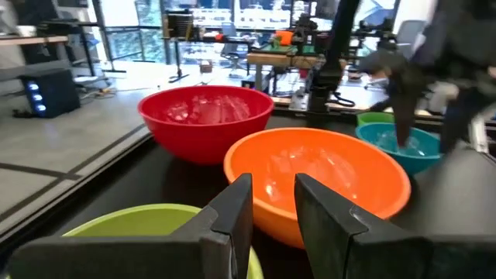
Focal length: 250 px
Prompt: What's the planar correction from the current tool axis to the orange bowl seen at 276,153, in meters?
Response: The alignment correction needed for the orange bowl seen at 276,153 in gripper coordinates is 0.03 m to the right and 0.10 m down.

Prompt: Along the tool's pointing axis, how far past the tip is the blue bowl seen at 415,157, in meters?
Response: That'd be 0.27 m.

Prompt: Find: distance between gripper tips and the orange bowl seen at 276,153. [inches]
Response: The fingertips are 12 in from the orange bowl seen at 276,153.

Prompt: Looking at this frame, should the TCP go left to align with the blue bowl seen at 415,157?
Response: No

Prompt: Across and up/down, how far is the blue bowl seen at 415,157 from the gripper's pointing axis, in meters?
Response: Aligning the claw with the blue bowl seen at 415,157 in the tool frame takes 0.25 m to the right and 0.11 m down.

